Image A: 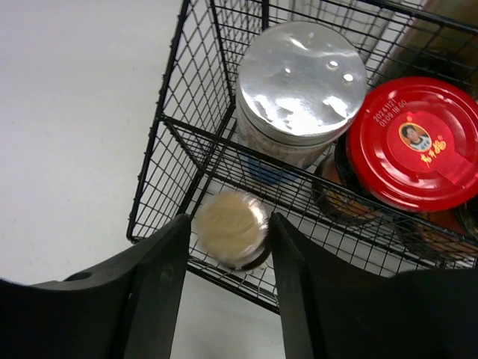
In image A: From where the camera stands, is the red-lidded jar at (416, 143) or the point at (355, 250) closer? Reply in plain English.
Closer: the red-lidded jar at (416, 143)
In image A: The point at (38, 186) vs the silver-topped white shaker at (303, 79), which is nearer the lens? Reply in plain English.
The silver-topped white shaker at (303, 79) is the nearer one.
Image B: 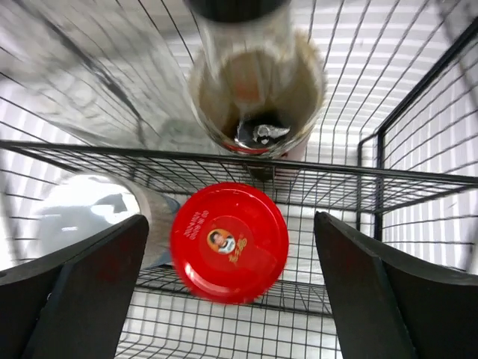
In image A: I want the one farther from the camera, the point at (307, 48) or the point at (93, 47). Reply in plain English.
The point at (93, 47) sits farther back.
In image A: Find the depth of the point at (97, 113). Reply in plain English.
It's 34.3 cm away.
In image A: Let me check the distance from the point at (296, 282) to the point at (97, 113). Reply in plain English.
That's roughly 33.8 cm.
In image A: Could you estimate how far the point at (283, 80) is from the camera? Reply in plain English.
About 13.0 cm.
